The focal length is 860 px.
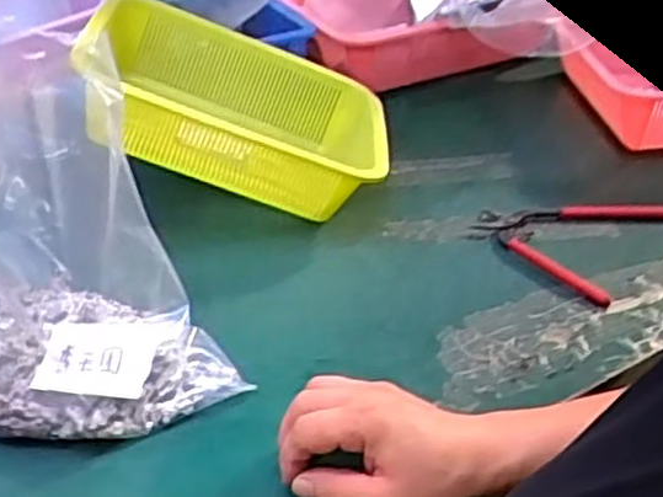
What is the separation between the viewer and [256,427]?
54.5cm

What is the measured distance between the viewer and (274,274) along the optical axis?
0.689 metres

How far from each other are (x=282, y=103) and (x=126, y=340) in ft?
1.155

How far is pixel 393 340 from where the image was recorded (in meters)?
0.610

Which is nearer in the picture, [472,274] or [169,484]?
[169,484]

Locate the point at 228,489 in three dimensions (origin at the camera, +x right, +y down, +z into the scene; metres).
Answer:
(-0.061, 0.141, 0.507)

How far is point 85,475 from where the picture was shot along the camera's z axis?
0.513 meters

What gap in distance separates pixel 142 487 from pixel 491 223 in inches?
14.74

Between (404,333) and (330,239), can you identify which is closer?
(404,333)

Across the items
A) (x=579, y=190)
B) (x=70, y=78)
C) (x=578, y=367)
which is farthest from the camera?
(x=579, y=190)

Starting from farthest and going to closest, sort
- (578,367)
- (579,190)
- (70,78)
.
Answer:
(579,190), (578,367), (70,78)

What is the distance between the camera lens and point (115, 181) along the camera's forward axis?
53.4 centimetres

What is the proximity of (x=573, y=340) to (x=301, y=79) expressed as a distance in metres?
0.385

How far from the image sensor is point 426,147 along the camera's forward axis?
857 mm

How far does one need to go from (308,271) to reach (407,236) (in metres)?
0.097

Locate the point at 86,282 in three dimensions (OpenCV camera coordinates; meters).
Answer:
(-0.184, 0.025, 0.647)

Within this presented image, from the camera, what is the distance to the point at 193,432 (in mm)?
543

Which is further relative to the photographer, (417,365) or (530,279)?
(530,279)

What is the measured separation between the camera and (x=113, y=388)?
1.767 ft

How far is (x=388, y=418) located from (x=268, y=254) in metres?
0.272

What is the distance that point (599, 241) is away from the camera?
27.79 inches

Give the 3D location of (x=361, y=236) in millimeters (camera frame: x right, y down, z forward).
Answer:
(25, -10, 732)

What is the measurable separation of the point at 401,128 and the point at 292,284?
0.954ft
